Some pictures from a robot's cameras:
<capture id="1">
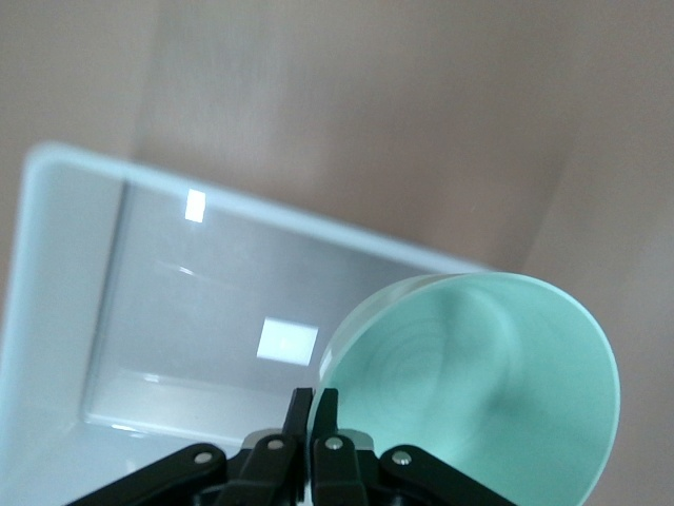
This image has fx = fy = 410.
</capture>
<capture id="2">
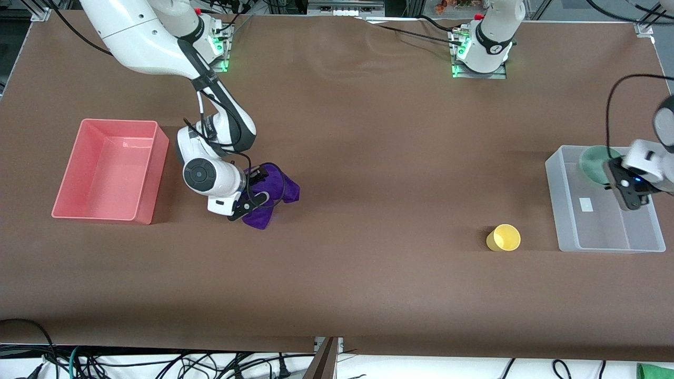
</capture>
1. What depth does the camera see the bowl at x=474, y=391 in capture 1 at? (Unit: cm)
around 20.8 cm
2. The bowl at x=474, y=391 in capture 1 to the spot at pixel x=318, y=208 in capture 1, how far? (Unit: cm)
around 17.9 cm
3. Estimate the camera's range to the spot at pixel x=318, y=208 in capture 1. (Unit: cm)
around 32.3 cm
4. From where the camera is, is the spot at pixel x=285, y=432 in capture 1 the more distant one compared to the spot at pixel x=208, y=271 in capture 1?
no
